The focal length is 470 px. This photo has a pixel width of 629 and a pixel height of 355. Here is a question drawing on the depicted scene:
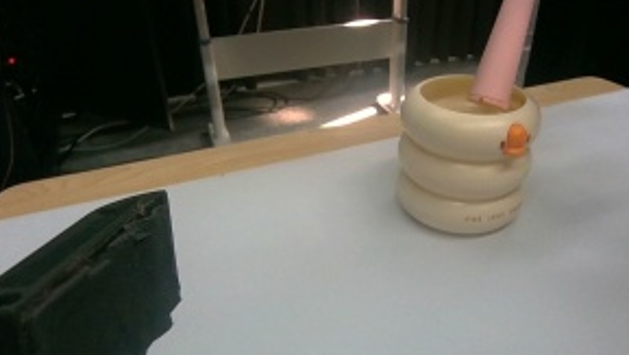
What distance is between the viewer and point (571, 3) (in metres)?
1.33

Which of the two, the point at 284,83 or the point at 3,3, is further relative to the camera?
the point at 284,83

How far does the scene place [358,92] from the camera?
2268 mm

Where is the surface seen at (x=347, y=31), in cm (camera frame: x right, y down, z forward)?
(12.9, -55.3, 181.4)

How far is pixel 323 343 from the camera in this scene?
0.28 meters

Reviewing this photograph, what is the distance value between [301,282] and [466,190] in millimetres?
131

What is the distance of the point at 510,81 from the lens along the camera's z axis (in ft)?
1.08

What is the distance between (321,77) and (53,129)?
118.8 cm

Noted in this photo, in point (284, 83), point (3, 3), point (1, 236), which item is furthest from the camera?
point (284, 83)

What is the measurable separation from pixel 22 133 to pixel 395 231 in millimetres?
1293

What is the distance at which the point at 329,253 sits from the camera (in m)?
0.34

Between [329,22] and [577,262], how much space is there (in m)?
1.89

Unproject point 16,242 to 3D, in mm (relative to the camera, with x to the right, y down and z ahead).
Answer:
(-220, 49, 372)

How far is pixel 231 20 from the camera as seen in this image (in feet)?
6.47

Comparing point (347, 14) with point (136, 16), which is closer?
point (136, 16)

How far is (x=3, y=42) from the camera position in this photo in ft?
5.69

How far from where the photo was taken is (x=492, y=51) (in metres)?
0.33

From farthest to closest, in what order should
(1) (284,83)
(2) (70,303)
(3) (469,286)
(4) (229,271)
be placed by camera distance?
(1) (284,83), (4) (229,271), (3) (469,286), (2) (70,303)

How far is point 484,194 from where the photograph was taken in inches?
12.74

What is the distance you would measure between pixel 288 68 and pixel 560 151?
1.46m

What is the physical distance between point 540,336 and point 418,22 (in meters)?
2.29

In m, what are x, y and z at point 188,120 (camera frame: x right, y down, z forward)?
(-0.516, -0.233, 2.036)

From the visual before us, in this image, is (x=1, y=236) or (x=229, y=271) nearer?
(x=229, y=271)
